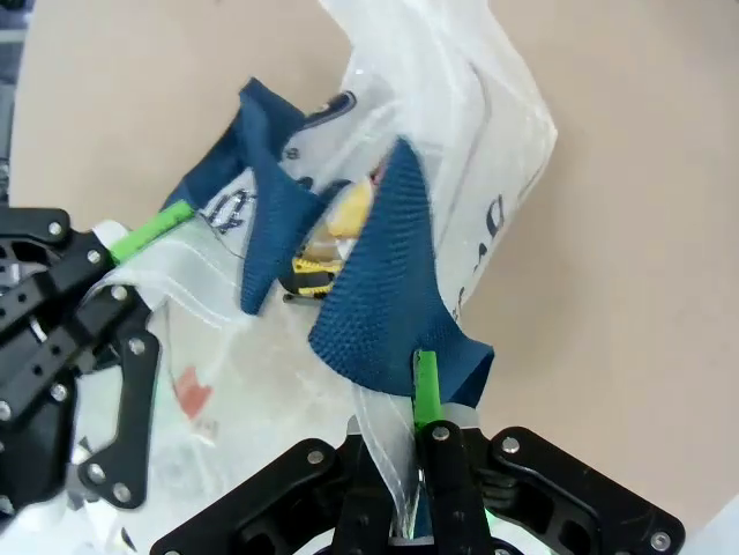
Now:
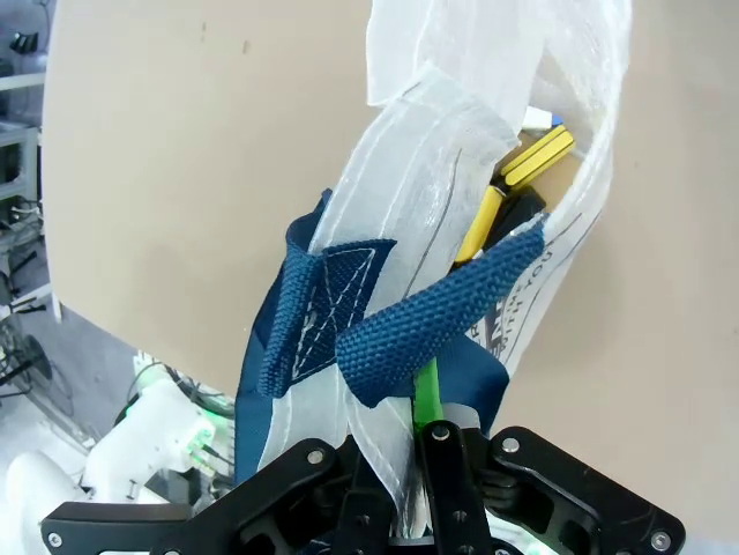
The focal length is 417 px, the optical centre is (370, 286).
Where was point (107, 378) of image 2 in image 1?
hidden
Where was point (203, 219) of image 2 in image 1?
[159, 162]
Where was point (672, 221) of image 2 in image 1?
[617, 194]
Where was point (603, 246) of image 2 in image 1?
[545, 212]
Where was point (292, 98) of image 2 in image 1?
[256, 50]
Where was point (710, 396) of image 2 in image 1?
[653, 379]
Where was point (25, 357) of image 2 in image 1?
out of view
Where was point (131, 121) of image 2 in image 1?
[103, 66]
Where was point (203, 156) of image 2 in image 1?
[166, 101]
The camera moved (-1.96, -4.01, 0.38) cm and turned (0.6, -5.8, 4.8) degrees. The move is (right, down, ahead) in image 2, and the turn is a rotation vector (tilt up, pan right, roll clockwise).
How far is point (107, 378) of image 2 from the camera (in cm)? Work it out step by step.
Match in image 1: hidden, so can't triangulate
Estimated depth ≈ 206.9 cm
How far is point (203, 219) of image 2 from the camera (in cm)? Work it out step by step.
Match in image 1: (159, 162)
Lens distortion: too large to triangulate
Estimated depth ≈ 41.9 cm
